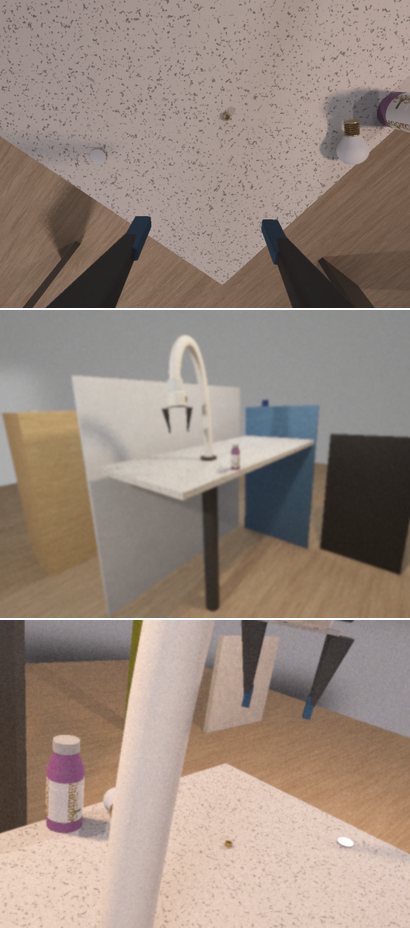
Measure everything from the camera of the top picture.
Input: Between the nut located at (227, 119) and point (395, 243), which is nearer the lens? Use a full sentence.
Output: For point (395, 243) versus the nut located at (227, 119), closer to the camera is the nut located at (227, 119).
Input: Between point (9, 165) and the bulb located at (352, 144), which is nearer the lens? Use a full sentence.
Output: For the bulb located at (352, 144) versus point (9, 165), closer to the camera is the bulb located at (352, 144).
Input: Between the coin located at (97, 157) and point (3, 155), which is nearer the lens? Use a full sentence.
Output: For point (3, 155) versus the coin located at (97, 157), closer to the camera is the coin located at (97, 157).
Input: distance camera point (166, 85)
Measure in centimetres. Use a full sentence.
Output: The camera is separated from point (166, 85) by 28.2 centimetres.
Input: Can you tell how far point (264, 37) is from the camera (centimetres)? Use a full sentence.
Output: The camera is separated from point (264, 37) by 26.7 centimetres.
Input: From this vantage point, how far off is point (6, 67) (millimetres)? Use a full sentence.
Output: From the lens, point (6, 67) is about 276 millimetres away.
